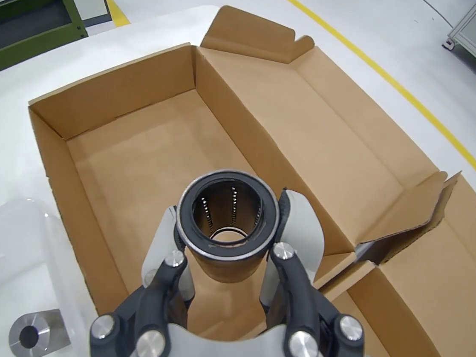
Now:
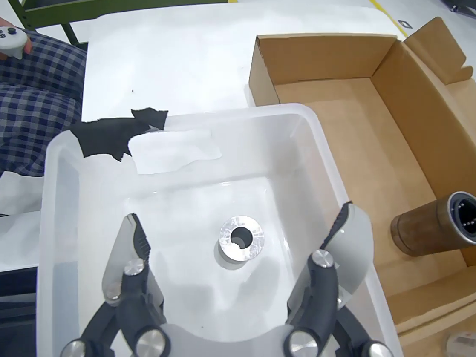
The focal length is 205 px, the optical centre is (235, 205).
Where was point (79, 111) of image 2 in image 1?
out of view
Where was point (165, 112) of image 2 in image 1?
out of view
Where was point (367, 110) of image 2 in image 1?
[194, 126]
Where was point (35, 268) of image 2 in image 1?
out of view
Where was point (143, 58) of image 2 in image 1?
out of view
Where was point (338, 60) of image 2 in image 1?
[141, 87]
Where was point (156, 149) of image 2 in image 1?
out of view
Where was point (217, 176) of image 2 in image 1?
[30, 261]
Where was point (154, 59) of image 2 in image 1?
out of view
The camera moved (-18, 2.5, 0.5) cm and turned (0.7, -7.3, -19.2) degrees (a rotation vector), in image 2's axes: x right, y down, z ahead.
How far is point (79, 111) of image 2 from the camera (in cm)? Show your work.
Match in image 1: out of view, so can't triangulate
Depth by eye ≈ 39.6 cm
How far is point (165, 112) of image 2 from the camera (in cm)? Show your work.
Match in image 1: out of view, so can't triangulate
Depth by eye ≈ 14.2 cm
